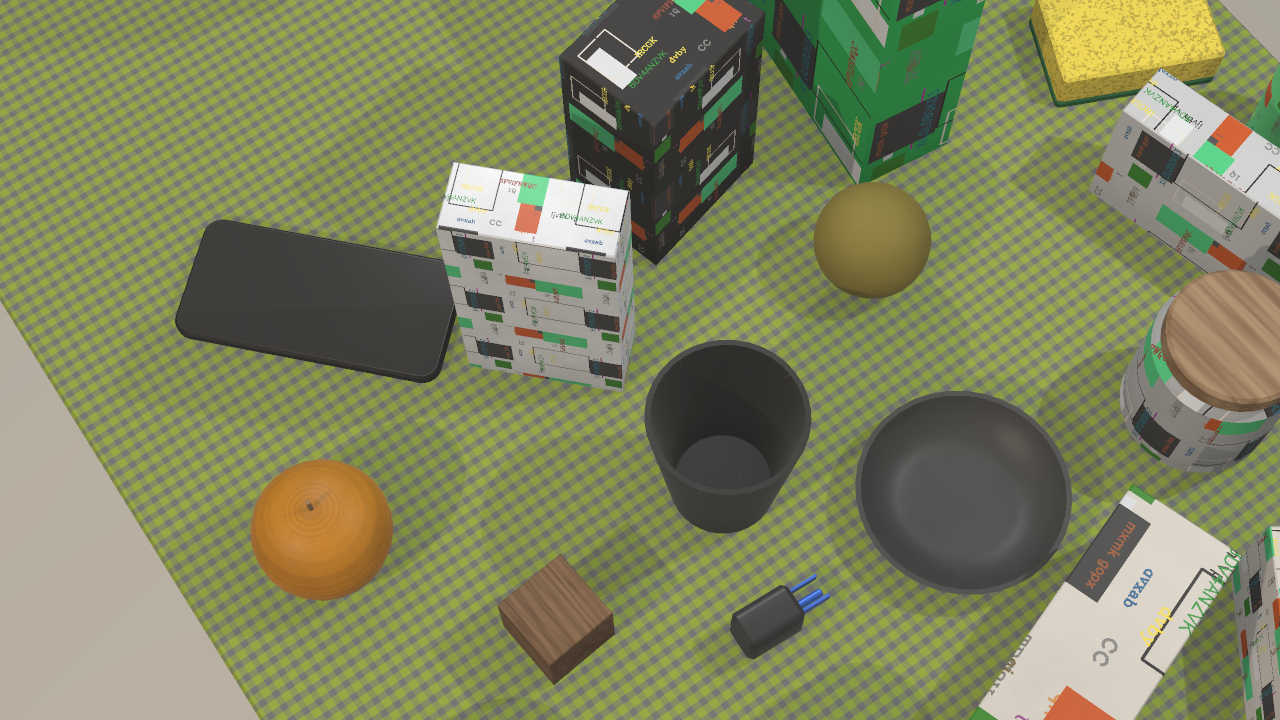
camera depth of the box at 664,108 (cm): 96.9
lens-to-cup at 726,431 distance (cm): 106.2
distance camera to the cube at 557,619 (cm): 98.5
spatial distance the cup at 726,431 to the box at 664,108 (cm): 19.6
